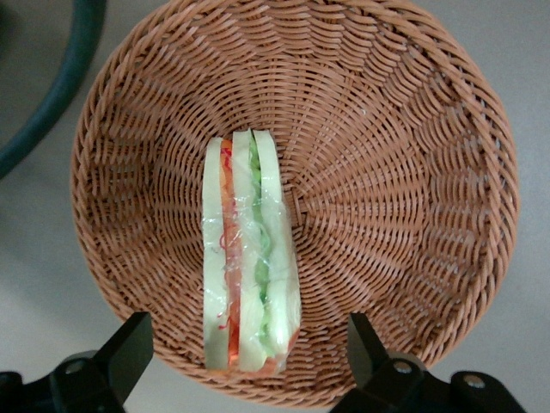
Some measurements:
Input: At what distance from the camera does the point at column 198, row 76 appear (cm)?
Output: 24.0 centimeters
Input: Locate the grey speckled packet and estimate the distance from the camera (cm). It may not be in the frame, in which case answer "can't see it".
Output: can't see it
Input: How far does the camera sit from the round reddish-brown woven wicker basket located at column 412, row 172 (cm)? It may not be in the frame, in which case answer "can't see it".
Output: 23.5 centimeters
